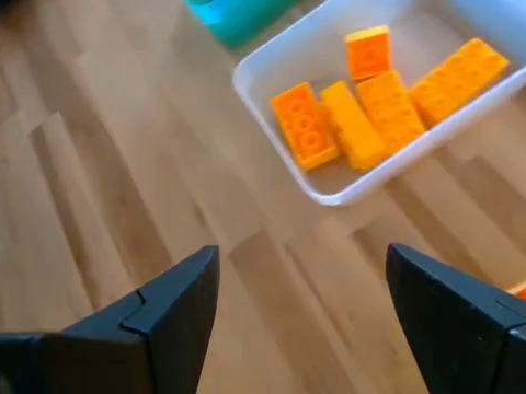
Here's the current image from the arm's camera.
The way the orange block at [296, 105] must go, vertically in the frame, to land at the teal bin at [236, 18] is up.
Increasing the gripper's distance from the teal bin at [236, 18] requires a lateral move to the right.
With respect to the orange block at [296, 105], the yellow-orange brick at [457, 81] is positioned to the right in the frame.
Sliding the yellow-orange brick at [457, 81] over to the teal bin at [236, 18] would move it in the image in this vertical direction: up.
